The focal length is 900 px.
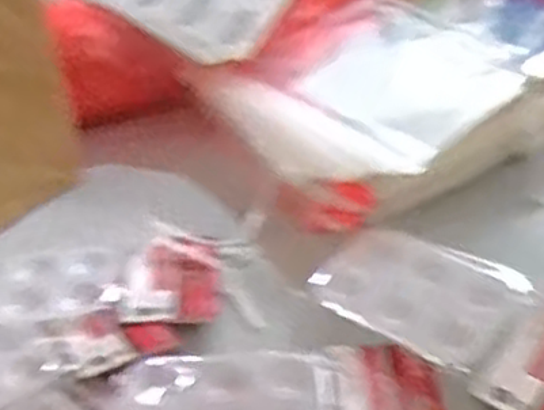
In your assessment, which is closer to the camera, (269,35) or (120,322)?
(120,322)

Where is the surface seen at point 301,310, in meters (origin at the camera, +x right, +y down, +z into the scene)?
(0.020, 0.071, 0.614)

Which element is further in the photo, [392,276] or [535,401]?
[392,276]

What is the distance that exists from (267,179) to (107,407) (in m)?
0.21

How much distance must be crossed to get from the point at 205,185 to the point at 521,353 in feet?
0.96

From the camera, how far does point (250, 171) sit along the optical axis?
0.73 m

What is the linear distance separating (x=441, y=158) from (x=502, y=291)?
0.380 feet

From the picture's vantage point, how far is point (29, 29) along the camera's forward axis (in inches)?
25.54

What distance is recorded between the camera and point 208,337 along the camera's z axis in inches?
23.38

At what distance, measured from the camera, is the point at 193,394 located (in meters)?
0.55

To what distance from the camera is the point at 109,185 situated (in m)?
0.72

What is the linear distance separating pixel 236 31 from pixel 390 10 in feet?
0.56

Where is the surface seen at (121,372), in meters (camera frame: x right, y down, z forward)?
(-0.095, 0.105, 0.568)

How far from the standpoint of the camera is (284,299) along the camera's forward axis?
2.043ft

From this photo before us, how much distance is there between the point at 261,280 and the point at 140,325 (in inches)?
3.63

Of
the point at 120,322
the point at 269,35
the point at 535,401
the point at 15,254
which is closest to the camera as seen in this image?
the point at 535,401

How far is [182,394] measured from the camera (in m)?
0.55

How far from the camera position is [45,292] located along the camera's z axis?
623 millimetres

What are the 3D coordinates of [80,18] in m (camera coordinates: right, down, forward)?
(-0.159, -0.155, 0.745)

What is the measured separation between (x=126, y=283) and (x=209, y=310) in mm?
65

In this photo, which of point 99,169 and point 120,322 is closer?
point 120,322

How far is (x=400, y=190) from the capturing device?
2.140 feet

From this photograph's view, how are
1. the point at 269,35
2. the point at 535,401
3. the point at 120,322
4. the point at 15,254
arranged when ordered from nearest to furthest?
the point at 535,401 → the point at 120,322 → the point at 15,254 → the point at 269,35
